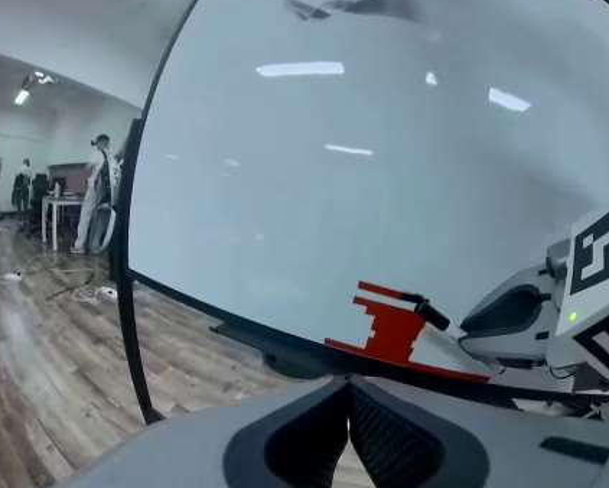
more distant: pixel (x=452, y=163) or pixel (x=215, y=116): pixel (x=215, y=116)
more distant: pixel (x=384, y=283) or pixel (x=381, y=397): pixel (x=384, y=283)
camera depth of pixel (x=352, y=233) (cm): 27
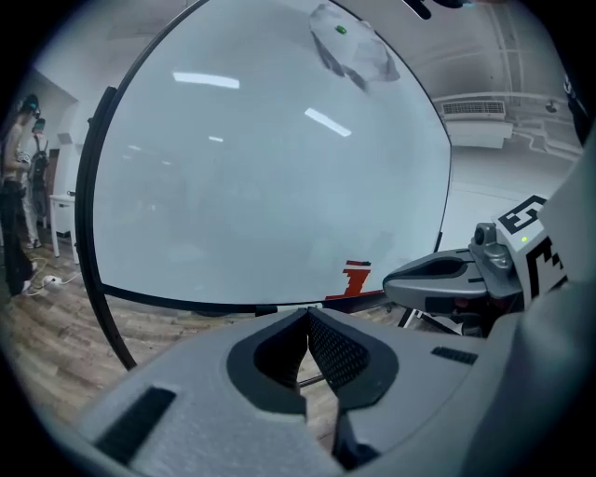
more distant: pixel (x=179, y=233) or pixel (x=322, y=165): pixel (x=322, y=165)
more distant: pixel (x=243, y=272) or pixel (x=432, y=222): pixel (x=432, y=222)
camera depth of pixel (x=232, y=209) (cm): 18
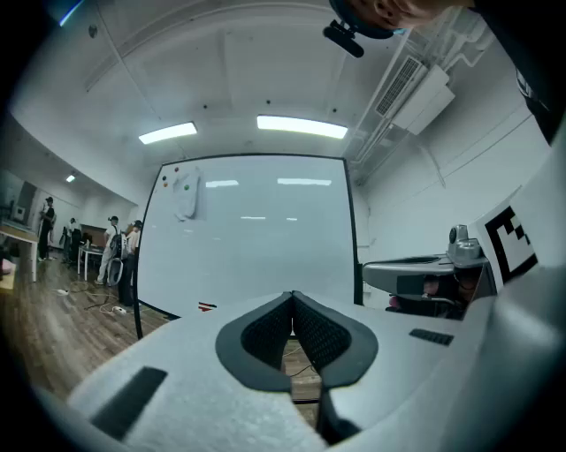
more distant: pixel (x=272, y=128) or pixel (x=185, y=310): pixel (x=272, y=128)
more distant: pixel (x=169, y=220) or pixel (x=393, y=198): pixel (x=393, y=198)
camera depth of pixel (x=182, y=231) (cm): 58
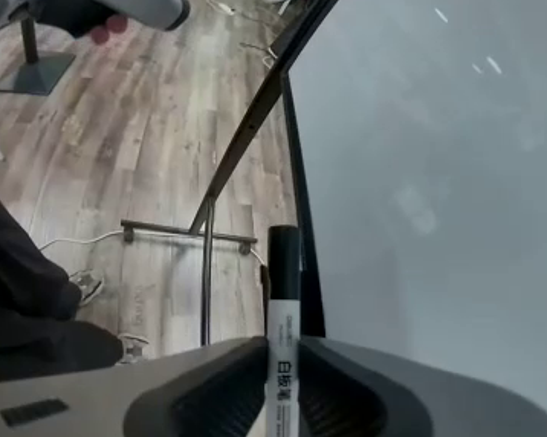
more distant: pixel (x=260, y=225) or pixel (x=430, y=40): pixel (x=260, y=225)
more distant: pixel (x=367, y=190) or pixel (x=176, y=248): pixel (x=176, y=248)
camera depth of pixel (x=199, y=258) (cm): 98
